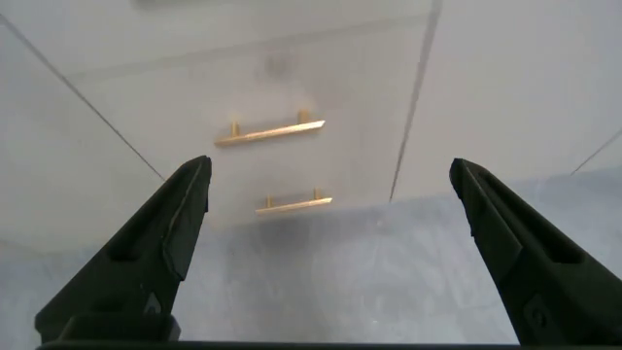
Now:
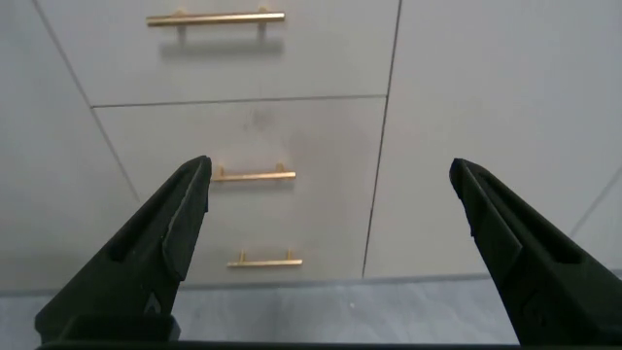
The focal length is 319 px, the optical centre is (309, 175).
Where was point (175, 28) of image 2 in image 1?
out of view
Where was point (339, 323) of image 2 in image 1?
[369, 242]
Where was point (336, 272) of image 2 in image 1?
[364, 199]
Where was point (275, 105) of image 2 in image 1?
[293, 47]
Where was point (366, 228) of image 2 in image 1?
[396, 158]
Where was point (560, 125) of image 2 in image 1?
out of view
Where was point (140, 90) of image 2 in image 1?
[125, 55]
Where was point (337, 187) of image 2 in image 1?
[366, 124]
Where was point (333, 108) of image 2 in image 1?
[364, 40]
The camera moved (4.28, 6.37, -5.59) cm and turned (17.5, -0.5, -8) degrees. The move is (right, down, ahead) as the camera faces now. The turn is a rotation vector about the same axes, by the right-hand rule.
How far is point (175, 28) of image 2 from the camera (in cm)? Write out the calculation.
Same point in image 1: out of view, so can't triangulate
Depth by eye ≈ 35.6 cm
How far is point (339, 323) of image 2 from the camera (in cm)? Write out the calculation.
Same point in image 1: (369, 242)
Lens distortion: small
Corrected for the turn = (369, 242) rotated by (-17.5, 0.5, 8) degrees = (361, 364)
Disparity in y = 364 - 323 = 41 px
Pixels from centre = 364 - 175 = 189 px
Depth = (focal length · move down - pixels from centre · move ahead) / disparity = (319 · 6.37 - 189 · (-5.59)) / 41 = (2032.03 - (-1056.51)) / 41 = 3088.54 / 41 = 75.3 cm
